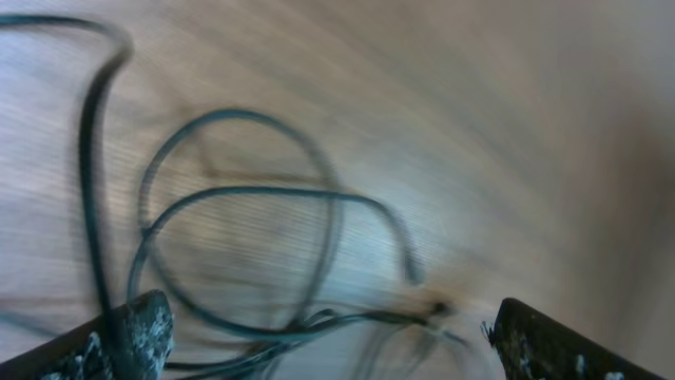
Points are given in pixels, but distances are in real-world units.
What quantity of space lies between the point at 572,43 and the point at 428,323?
0.413m

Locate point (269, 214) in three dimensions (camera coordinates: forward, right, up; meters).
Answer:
(0.224, -0.044, -0.016)

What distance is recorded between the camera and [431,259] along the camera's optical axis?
344 millimetres

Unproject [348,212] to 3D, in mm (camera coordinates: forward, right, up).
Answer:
(265, 9, -17)

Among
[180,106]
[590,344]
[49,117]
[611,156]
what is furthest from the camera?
[611,156]

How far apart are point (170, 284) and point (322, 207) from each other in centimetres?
10.9

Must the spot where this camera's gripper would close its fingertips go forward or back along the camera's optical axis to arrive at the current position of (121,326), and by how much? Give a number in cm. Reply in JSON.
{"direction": "back", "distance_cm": 2.1}

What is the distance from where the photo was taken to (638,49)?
43.4 centimetres

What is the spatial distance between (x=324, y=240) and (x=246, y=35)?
0.146m

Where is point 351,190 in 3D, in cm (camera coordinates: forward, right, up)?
(26.4, 1.1, 0.0)

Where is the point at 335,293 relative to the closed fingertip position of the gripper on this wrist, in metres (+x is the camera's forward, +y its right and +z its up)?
(0.176, 0.000, -0.048)

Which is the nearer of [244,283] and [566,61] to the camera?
[244,283]

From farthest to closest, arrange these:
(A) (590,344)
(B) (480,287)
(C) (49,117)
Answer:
(B) (480,287) → (C) (49,117) → (A) (590,344)

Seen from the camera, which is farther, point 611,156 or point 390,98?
point 611,156

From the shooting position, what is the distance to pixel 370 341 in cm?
30.7

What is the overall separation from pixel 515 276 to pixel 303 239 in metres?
0.366

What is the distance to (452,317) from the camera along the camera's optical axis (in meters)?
0.387

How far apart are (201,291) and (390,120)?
0.186 metres

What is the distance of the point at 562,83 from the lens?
466 millimetres

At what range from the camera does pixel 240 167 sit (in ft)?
0.679

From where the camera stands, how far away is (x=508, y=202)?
426 millimetres

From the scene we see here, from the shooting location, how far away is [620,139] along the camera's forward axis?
0.633 meters

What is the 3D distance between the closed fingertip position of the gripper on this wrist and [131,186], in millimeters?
135

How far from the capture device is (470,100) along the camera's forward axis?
0.342 meters

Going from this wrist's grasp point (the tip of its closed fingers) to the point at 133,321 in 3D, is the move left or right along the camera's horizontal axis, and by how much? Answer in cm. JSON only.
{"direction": "left", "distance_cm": 4.6}

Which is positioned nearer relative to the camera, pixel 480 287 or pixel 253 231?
pixel 253 231

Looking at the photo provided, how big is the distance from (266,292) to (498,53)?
331 millimetres
